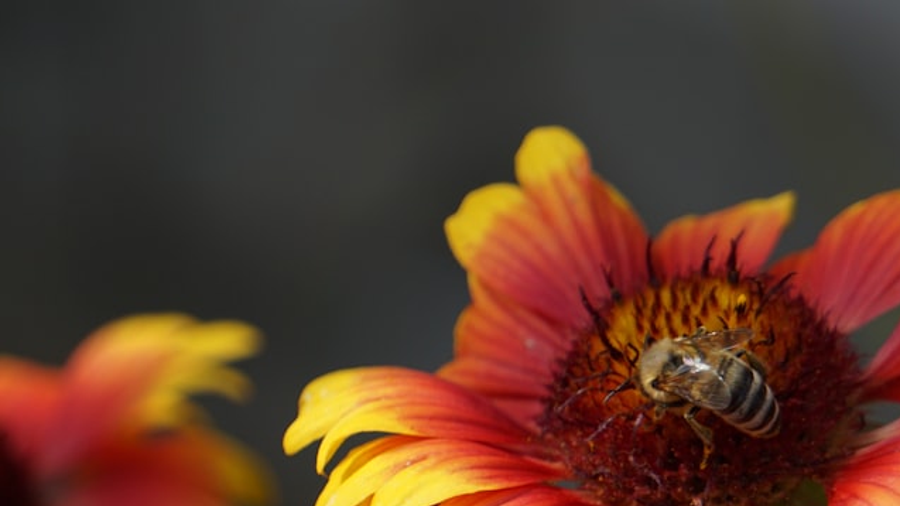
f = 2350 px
1. What depth would a depth sensor at the camera report for the bee at pixel (709, 382) (centimeters)? Use a full sentence.
The estimated depth of the bee at pixel (709, 382) from the camera is 18.3 cm.
2. Find the distance between the flower center disc at pixel (661, 430) and the camera. [centimeters] Use a full sentence.
The range from the camera to the flower center disc at pixel (661, 430) is 19.3 cm.
3. Depth reading at the spot at pixel (677, 404) (centimeters)? Use a full sentence.
The spot at pixel (677, 404) lies at roughly 18.9 cm from the camera.
4. For this image, determine the depth of the spot at pixel (786, 356). [centimeters] Use a full sentence.
Looking through the camera, the spot at pixel (786, 356) is about 19.7 cm away.
5. Looking at this photo, is the spot at pixel (475, 229) or the spot at pixel (397, 477) farther from where the picture was taken? Use a full sentence.
Measured from the camera, the farther of the spot at pixel (475, 229) and the spot at pixel (397, 477) is the spot at pixel (475, 229).
6. How far are the bee at pixel (709, 382) and the flower center disc at pixel (661, 430) from each other (centimeters)? Use a full sentence.
The segment joining the bee at pixel (709, 382) and the flower center disc at pixel (661, 430) has a length of 1.2 cm.
7. what is distance between the spot at pixel (786, 356) and the spot at pixel (475, 229)
[centimeters] Use a full sentence.
The spot at pixel (786, 356) and the spot at pixel (475, 229) sit about 2.9 cm from each other.
